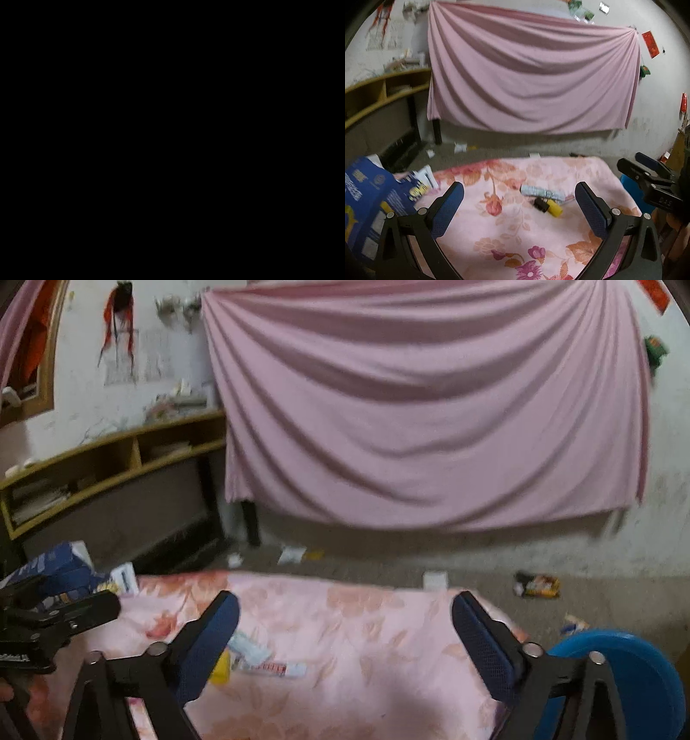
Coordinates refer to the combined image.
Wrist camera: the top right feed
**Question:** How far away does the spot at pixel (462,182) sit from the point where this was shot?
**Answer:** It's 8.1 inches away.

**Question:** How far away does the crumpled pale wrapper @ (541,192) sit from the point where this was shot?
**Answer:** It's 8.3 inches away.

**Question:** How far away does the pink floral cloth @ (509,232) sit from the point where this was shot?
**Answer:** It's 5.5 inches away.

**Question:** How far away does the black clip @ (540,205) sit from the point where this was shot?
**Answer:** It's 7.2 inches away.

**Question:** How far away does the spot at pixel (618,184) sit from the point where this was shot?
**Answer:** It's 8.9 inches away.

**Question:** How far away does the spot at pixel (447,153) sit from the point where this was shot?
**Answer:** It's 39.8 inches away.

